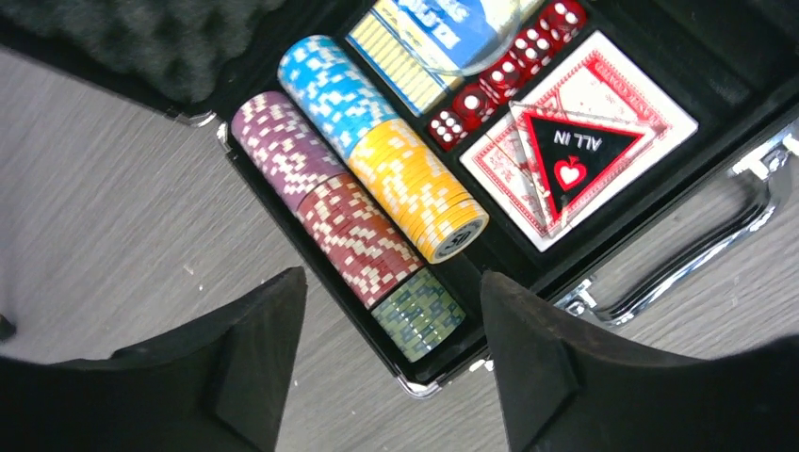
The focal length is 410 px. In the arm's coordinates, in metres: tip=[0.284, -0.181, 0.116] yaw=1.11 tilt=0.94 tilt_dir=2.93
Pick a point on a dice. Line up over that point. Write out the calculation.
Dice: at (562, 19)
Where the gripper would land: (437, 264)
Error right in the image ≈ 0.064 m
Error up in the image ≈ 0.122 m
Image right, in the arm's axes = (cos(yaw), sin(yaw)) = (cos(1.11), sin(1.11)) = (0.445, 0.896)
Image up, in the arm's axes = (-sin(yaw), cos(yaw)) = (-0.896, 0.445)
Move = error right × image right + error up × image up = 0.064 × (0.445, 0.896) + 0.122 × (-0.896, 0.445) = (-0.081, 0.112) m
Target = tip + move = (0.284, -0.181) + (-0.081, 0.112) = (0.203, -0.069) m
Distance to move = √((-0.081)² + 0.112²) = 0.138 m
Lined up to begin with (within 0.02 m)? 0.138 ≥ 0.02, so no
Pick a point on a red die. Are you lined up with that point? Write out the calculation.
Red die: at (445, 127)
Where the gripper would land: (437, 264)
Error right in the image ≈ 0.006 m
Error up in the image ≈ 0.073 m
Image right, in the arm's axes = (cos(yaw), sin(yaw)) = (cos(1.11), sin(1.11)) = (0.445, 0.896)
Image up, in the arm's axes = (-sin(yaw), cos(yaw)) = (-0.896, 0.445)
Move = error right × image right + error up × image up = 0.006 × (0.445, 0.896) + 0.073 × (-0.896, 0.445) = (-0.063, 0.038) m
Target = tip + move = (0.284, -0.181) + (-0.063, 0.038) = (0.221, -0.143) m
Distance to move = √((-0.063)² + 0.038²) = 0.074 m
Lined up (within 0.02 m)? 0.074 ≥ 0.02, so no
